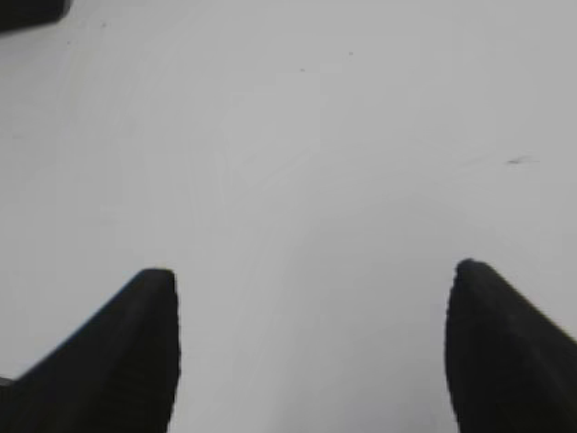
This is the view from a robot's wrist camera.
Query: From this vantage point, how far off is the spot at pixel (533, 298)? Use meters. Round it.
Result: The camera is 0.35 m from the spot at pixel (533, 298).
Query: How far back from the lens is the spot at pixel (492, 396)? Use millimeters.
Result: The depth is 98 mm.
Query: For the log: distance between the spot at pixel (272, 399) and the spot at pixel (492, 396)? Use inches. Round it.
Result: Approximately 10 in.
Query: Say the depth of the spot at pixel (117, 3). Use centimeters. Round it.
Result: Depth: 47 cm.
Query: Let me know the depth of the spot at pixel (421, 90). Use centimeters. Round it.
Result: I'd say 42 cm.
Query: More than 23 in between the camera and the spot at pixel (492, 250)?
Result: No
